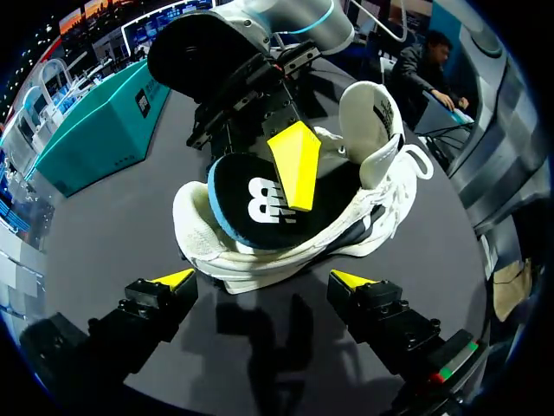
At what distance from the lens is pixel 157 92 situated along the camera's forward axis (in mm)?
327

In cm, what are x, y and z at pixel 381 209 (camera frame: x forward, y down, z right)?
(15.0, 0.2, 10.3)

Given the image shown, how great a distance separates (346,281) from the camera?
86 mm

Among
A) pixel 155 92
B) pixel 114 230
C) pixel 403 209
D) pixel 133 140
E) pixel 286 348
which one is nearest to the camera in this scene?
pixel 286 348

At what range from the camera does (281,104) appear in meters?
0.091

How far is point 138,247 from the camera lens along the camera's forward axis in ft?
0.641

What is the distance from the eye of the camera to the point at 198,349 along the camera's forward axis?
0.141 meters

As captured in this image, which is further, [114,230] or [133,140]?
[133,140]

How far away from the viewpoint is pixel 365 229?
144 millimetres

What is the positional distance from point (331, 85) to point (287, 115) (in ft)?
1.540

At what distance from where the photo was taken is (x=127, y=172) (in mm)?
260

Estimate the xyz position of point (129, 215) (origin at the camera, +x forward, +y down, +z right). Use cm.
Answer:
(21.8, 1.2, -21.7)

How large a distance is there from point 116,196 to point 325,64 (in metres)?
0.768

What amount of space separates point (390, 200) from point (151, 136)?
1.388 feet

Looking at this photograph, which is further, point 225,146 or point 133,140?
point 133,140

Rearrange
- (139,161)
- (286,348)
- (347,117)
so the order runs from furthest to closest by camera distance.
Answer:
(139,161) → (286,348) → (347,117)

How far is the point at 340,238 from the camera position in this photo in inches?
5.33

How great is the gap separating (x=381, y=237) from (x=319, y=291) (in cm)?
8.9

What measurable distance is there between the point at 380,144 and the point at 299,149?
0.064 meters

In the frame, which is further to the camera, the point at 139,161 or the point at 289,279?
the point at 139,161

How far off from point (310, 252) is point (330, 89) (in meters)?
0.463

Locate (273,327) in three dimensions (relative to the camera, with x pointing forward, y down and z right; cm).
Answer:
(15.9, 12.2, 0.2)

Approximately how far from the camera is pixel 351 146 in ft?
0.423
